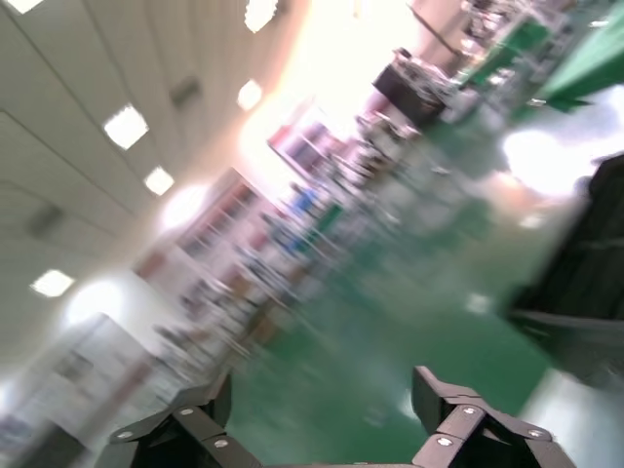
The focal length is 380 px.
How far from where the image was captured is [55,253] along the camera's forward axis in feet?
18.473

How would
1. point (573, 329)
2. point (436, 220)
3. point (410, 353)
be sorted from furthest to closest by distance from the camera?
1. point (436, 220)
2. point (410, 353)
3. point (573, 329)

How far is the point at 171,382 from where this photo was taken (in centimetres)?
699.7

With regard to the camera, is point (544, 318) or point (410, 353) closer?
point (544, 318)

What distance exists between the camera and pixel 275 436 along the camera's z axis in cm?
347.4

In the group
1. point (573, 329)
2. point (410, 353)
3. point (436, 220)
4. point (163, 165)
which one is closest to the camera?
point (573, 329)

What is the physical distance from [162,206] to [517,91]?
20.523 ft

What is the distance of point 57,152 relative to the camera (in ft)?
13.403

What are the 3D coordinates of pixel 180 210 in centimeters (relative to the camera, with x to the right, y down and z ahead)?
(-249.9, -42.9, 743.7)

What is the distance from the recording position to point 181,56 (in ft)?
15.003

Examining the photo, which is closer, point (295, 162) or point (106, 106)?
point (106, 106)

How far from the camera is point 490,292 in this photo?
2430mm

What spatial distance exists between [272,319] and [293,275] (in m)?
0.959

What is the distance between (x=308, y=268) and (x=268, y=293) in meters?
0.903

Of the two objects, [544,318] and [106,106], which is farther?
[106,106]

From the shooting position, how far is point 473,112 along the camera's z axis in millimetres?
6203

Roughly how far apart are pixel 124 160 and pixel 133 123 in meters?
0.767

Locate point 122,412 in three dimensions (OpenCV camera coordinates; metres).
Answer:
(-3.314, 3.203, 6.712)

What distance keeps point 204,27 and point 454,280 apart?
4004 millimetres

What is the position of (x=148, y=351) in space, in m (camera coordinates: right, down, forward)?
(-2.969, 2.205, 7.029)

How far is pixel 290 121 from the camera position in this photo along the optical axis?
8.021m

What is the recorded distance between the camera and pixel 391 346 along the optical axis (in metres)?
2.992

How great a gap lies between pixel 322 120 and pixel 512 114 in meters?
4.325
